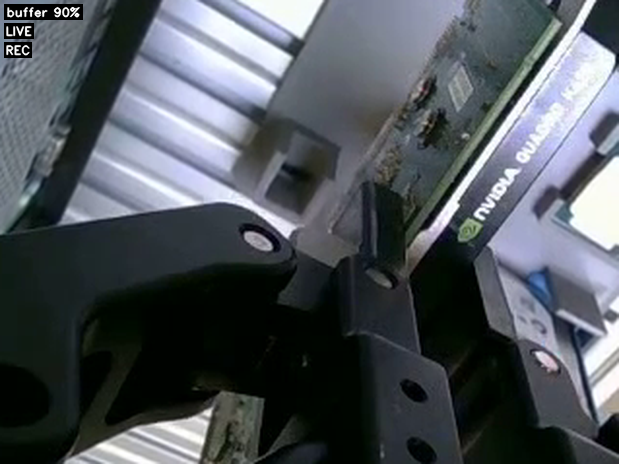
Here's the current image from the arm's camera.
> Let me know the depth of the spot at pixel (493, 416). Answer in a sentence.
From the viewpoint of this photo, the spot at pixel (493, 416) is 11.0 cm away.
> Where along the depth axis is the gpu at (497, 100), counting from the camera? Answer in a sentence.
The distance between the lens and the gpu at (497, 100) is 12.5 cm.
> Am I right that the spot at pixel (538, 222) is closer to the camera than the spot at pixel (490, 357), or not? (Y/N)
N.
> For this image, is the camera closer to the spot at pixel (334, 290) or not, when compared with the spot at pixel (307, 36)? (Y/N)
Y.
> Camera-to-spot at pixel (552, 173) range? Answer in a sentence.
In this image, the depth of the spot at pixel (552, 173) is roughly 37.8 cm.
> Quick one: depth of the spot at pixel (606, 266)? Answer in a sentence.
The camera is separated from the spot at pixel (606, 266) by 40.3 cm.
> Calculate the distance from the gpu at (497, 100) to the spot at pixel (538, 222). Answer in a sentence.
Between the gpu at (497, 100) and the spot at pixel (538, 222), the distance is 28.1 cm.
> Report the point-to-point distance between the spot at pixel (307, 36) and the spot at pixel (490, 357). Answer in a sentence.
The estimated distance from the spot at pixel (490, 357) to the spot at pixel (307, 36) is 27.0 cm.
